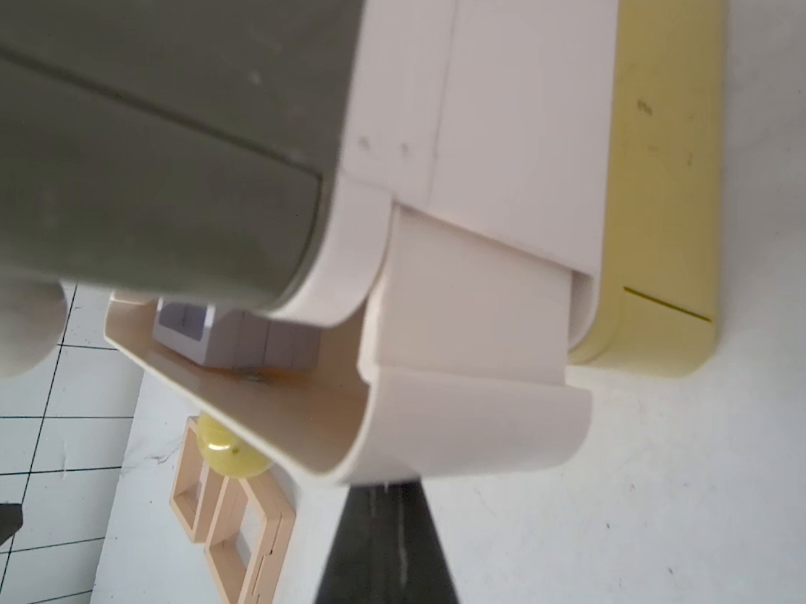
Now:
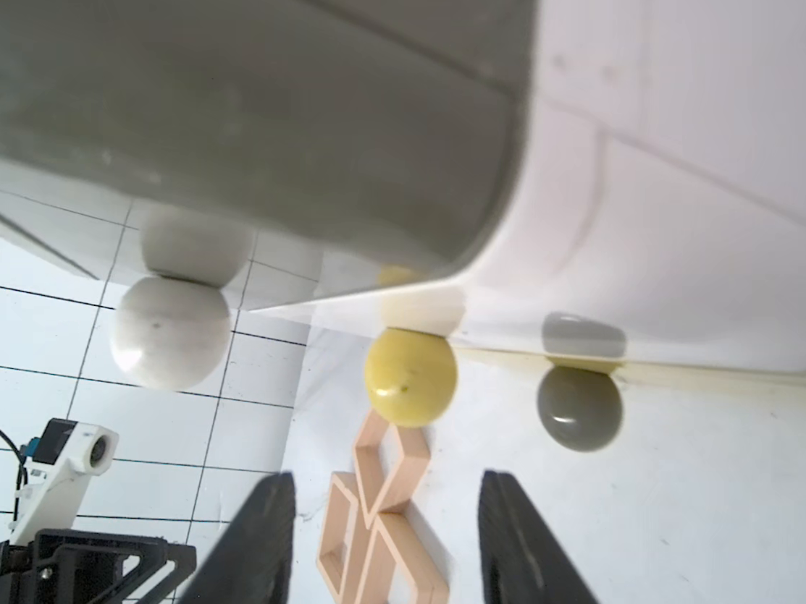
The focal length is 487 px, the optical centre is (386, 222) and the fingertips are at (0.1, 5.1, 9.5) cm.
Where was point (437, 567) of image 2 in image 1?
[285, 497]
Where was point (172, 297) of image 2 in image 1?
out of view
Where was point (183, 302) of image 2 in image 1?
[10, 292]
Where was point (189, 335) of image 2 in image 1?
[18, 326]
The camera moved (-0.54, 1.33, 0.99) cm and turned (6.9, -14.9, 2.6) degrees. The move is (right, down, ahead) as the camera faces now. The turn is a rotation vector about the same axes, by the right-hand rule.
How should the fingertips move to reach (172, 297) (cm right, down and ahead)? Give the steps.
Same point in image 1: out of view, so can't triangulate
Depth ~ 11.8 cm
Right of the camera = (x - centre x) * depth / focal length = (172 - 386) * 11.8 / 487 = -5.2 cm
Down from the camera = (y - centre y) * depth / focal length = (297 - 222) * 11.8 / 487 = 1.8 cm
Offset = (right, down, depth) - fingertips = (-5.2, 1.8, 11.8) - (0.1, 5.1, 9.5) = (-5.3, -3.3, 2.3) cm
Between the fingers? no
